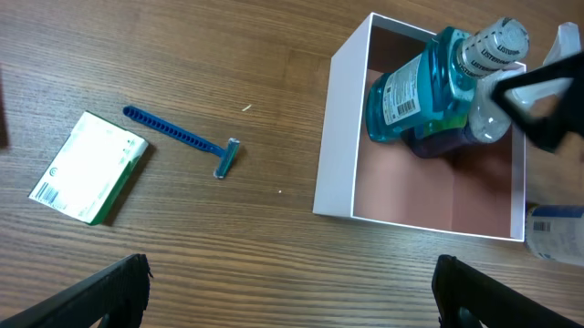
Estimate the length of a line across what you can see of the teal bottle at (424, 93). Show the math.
Real size: about 17.4 cm
Endpoints: (368, 135), (518, 24)
Size in pixels = sqrt((518 - 368)^2 + (135 - 24)^2) = 187 px
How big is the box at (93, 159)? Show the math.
Real size: about 8.5 cm
Endpoints: (63, 212), (114, 125)
Size in pixels = sqrt((114 - 63)^2 + (212 - 125)^2) = 101 px
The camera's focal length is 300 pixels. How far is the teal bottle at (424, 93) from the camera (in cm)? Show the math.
Depth = focal length * real size / size in pixels = 300 * 17.4 / 187 = 27.9 cm
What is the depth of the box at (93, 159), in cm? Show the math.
Depth = focal length * real size / size in pixels = 300 * 8.5 / 101 = 25.2 cm
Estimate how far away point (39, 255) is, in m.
0.258
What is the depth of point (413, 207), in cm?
36.1
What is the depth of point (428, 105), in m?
0.257
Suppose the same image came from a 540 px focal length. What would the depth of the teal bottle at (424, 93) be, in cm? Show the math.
Depth = focal length * real size / size in pixels = 540 * 17.4 / 187 = 50.2 cm
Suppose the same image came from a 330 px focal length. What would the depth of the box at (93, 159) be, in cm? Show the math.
Depth = focal length * real size / size in pixels = 330 * 8.5 / 101 = 27.8 cm
